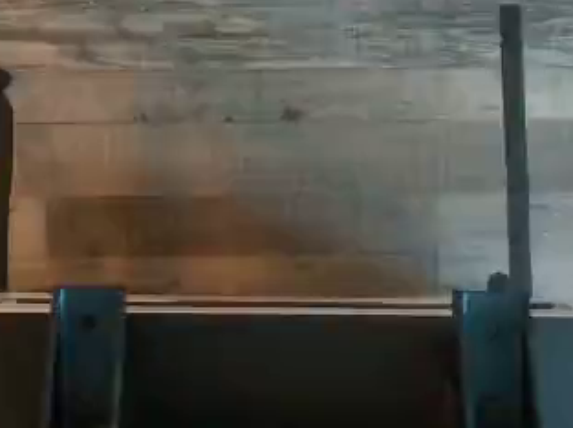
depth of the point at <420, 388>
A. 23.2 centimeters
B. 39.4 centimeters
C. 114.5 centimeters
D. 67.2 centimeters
D
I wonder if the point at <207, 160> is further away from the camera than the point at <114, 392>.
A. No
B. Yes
B
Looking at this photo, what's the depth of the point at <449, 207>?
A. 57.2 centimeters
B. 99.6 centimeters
B
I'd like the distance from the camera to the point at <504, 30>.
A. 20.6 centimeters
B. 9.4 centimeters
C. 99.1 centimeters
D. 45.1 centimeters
C
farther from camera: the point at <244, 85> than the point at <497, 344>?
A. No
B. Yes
B
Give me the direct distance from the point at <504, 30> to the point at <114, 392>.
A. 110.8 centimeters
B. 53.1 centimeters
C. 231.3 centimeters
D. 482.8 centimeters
B
